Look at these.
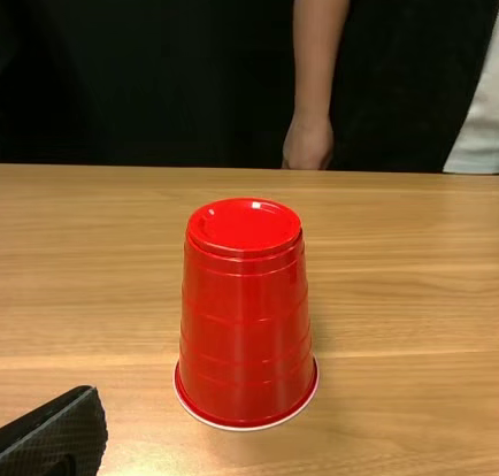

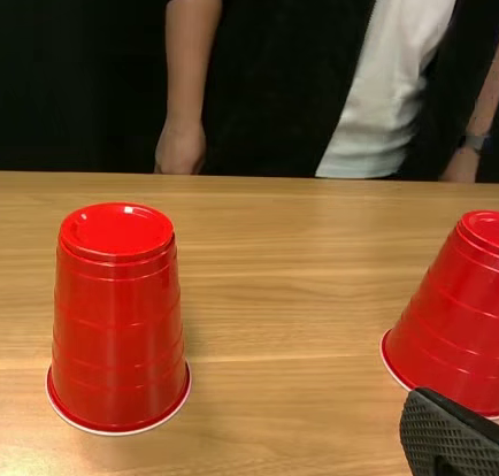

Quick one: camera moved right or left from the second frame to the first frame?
Left.
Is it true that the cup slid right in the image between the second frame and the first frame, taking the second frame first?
Yes.
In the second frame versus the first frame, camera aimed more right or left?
Right.
